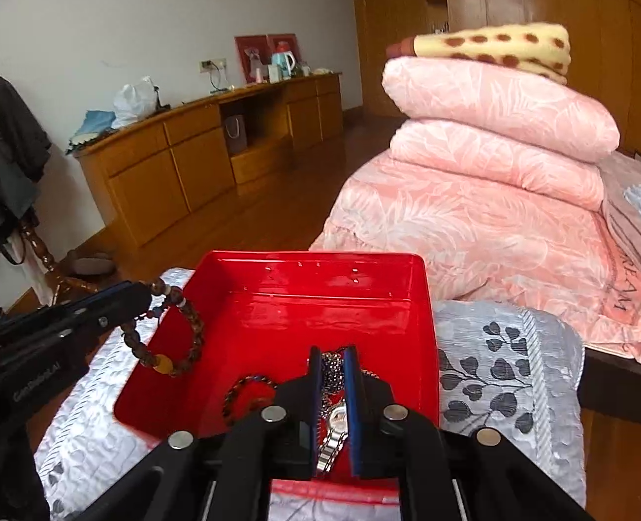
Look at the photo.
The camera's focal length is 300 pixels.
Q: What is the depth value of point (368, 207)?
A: The distance from the camera to point (368, 207) is 69.7 centimetres.
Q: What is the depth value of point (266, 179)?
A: The distance from the camera to point (266, 179) is 199.6 centimetres.
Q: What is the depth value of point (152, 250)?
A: The distance from the camera to point (152, 250) is 143.9 centimetres.
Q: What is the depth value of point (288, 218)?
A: The distance from the camera to point (288, 218) is 156.1 centimetres.
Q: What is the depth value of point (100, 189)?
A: The distance from the camera to point (100, 189) is 126.4 centimetres.
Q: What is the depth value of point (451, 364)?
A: The distance from the camera to point (451, 364) is 26.3 centimetres.
